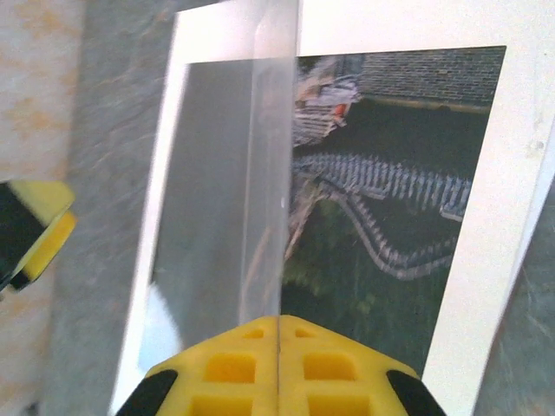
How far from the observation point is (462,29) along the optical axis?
0.175 meters

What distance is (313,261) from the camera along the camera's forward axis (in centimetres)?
22.3

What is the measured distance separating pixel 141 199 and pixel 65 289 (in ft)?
0.722

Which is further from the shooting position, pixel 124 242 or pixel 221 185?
pixel 124 242

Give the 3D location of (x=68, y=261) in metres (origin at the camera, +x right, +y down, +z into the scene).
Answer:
(-0.287, 0.076, 0.455)

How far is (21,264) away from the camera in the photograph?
21.2cm

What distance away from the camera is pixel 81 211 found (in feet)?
1.436

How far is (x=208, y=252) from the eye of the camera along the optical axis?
0.929 feet

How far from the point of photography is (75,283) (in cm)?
44.1

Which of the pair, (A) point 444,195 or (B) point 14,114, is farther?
(B) point 14,114

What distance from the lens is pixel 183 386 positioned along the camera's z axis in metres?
0.058

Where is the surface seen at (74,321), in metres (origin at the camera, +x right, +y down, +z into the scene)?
(-0.270, 0.153, 0.439)

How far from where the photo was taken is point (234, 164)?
268 millimetres

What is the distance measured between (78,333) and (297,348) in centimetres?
46.5

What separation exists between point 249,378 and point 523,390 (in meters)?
0.154

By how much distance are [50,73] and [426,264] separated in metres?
0.566

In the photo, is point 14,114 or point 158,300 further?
point 14,114

